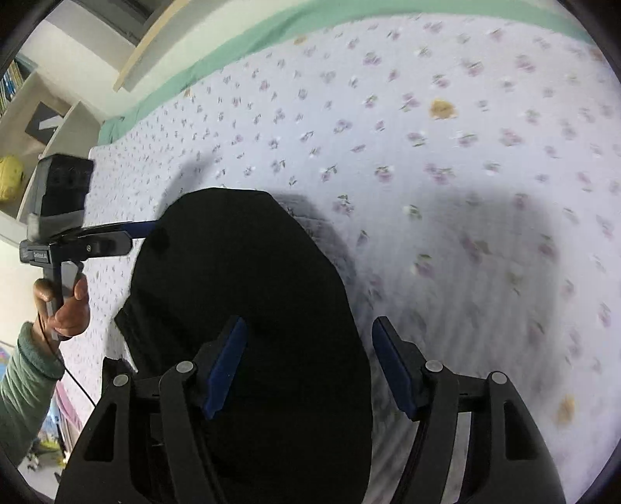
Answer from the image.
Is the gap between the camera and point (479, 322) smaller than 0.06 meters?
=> no
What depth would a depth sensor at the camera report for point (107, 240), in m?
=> 0.183 meters
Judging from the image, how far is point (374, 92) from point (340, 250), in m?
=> 0.182 meters
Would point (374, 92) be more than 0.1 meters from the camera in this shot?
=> yes
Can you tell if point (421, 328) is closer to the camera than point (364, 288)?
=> yes
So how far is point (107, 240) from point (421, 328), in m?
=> 0.302 meters
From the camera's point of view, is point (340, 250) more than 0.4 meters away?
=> no
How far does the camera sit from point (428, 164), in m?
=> 0.175 meters
